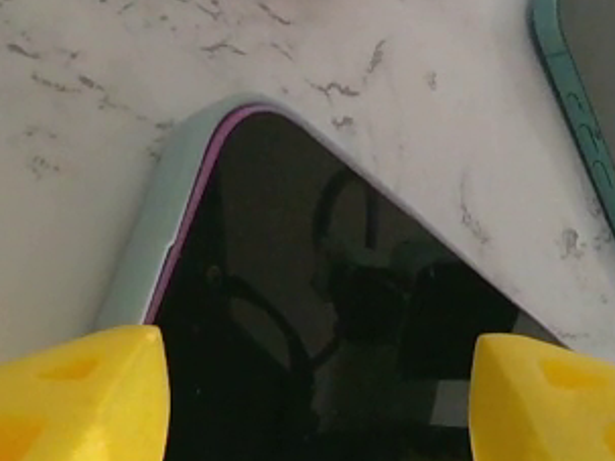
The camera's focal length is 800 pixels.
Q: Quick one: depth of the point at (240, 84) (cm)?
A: 13.6
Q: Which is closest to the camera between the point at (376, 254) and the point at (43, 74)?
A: point at (43, 74)
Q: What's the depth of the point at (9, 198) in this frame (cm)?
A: 10.2
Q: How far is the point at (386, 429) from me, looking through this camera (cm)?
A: 14.1
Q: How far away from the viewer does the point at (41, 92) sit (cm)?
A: 10.6
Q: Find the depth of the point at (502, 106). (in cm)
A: 21.6
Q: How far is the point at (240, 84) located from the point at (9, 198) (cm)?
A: 4.8
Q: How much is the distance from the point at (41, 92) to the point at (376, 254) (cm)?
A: 6.6
